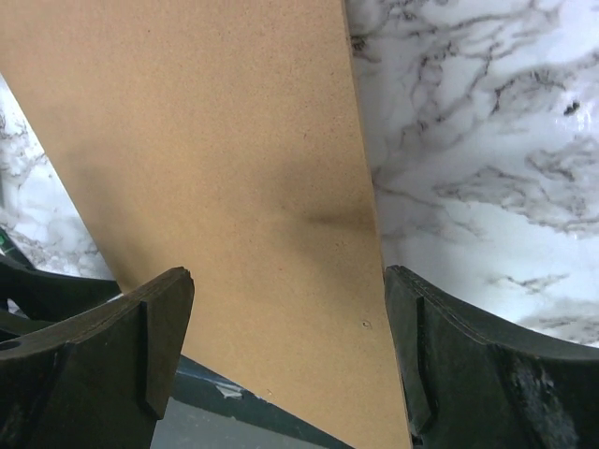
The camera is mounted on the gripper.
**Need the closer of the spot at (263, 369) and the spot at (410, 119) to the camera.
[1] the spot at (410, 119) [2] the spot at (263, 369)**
[1] the spot at (410, 119)

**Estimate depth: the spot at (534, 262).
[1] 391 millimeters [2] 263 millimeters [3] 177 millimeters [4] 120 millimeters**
[3] 177 millimeters

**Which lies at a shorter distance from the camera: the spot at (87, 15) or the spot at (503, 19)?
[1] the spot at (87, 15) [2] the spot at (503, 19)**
[2] the spot at (503, 19)

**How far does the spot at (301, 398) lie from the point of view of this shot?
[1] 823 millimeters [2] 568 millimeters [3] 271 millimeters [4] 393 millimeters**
[3] 271 millimeters

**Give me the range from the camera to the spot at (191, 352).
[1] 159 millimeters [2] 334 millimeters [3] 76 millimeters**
[2] 334 millimeters

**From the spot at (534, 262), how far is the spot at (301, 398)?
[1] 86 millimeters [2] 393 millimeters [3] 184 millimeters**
[3] 184 millimeters

